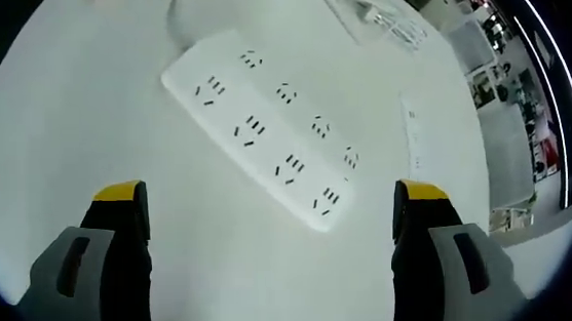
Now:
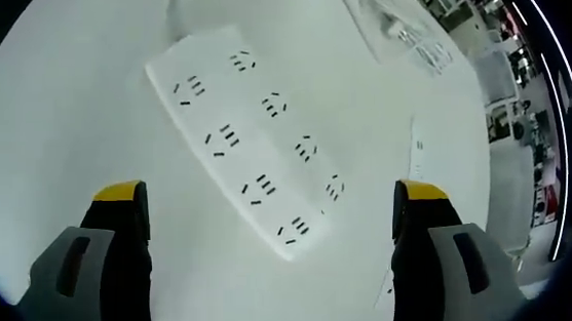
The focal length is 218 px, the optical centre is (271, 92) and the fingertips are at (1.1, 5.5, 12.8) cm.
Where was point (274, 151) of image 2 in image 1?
[294, 133]
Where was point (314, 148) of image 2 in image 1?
[327, 126]
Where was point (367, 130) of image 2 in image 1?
[364, 106]
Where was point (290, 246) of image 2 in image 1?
[326, 217]
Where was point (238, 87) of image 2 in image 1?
[253, 82]
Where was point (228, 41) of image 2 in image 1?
[235, 43]
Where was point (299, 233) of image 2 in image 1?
[331, 202]
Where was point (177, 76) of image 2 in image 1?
[196, 79]
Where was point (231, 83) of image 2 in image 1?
[246, 80]
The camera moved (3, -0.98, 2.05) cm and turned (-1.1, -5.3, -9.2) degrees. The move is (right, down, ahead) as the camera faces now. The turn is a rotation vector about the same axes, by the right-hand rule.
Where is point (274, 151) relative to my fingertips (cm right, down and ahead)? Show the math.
Match in image 1: (294, 133)
Lens distortion: small
Without the rotation = (294, 133) rotated by (1.1, 5.3, 9.2) degrees = (308, 134)
Parallax in x = 308 − 274 = 34 px
Pixels from centre = 308 − 271 = 37 px
Depth = (focal length × move right − pixels from centre × move ahead) / parallax = (218 × 3 − 37 × 2.05) / 34 = (654 − 75.85) / 34 = 578.15 / 34 = 17.0 cm
Right of the camera = (x − centre x) × depth / focal length = (274 − 271) × 17.0 / 218 = 0.2 cm
Down from the camera = (y − centre y) × depth / focal length = (151 − 92) × 17.0 / 218 = 4.6 cm
From the fingertips = (right, down, depth) − fingertips = (0.2, 4.6, 17.0) − (1.1, 5.5, 12.8) = (-0.9, -0.9, 4.2) cm
If I closed now, would that point be between the fingertips? no
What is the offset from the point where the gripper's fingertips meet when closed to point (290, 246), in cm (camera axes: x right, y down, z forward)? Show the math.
Match in image 1: (326, 217)
Lens distortion: significant, but it mostly cancels in the depth
Without the rotation = (326, 217) rotated by (1.1, 5.3, 9.2) degrees = (326, 223)
Parallax in x = 326 − 290 = 36 px
Pixels from centre = 326 − 271 = 55 px
Depth = (focal length × move right − pixels from centre × move ahead) / parallax = (218 × 3 − 55 × 2.05) / 36 = (654 − 112.75) / 36 = 541.25 / 36 = 15.0 cm
Right of the camera ≈ 1.6 cm
Down from the camera ≈ 13.1 cm
From the fingertips = (right, down, depth) − fingertips = (1.6, 13.1, 15.0) − (1.1, 5.5, 12.8) = (0.5, 7.6, 2.2) cm
If I closed now, would that point be between the fingertips? no
